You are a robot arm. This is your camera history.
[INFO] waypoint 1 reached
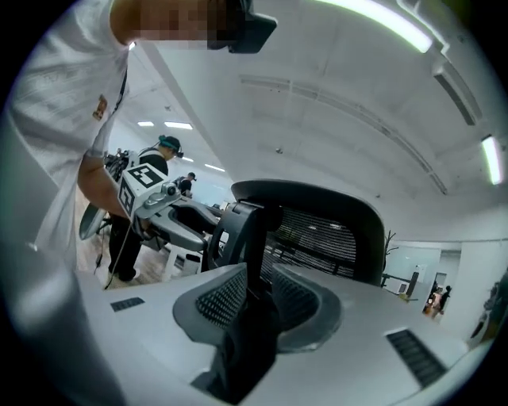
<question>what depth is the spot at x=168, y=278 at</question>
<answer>It's 130cm away.</answer>
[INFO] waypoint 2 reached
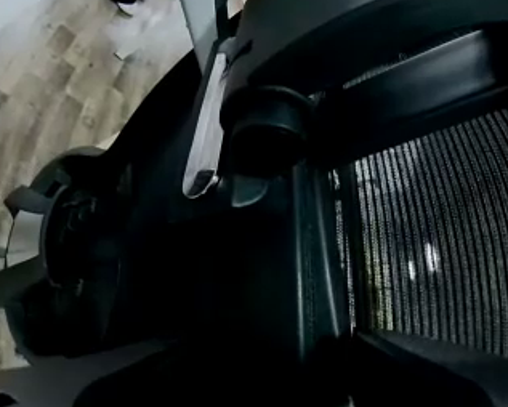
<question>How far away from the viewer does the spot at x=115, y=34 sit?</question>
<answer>Estimated at 161cm.</answer>
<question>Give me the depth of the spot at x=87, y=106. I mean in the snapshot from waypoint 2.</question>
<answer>About 138cm from the camera.</answer>
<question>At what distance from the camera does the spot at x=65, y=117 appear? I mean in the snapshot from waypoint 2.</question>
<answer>The depth is 124cm.</answer>
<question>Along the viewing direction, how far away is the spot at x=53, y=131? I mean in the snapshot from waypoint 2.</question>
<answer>I'd say 117cm.</answer>
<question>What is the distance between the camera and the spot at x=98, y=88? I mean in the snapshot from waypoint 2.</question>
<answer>Close to 147cm.</answer>
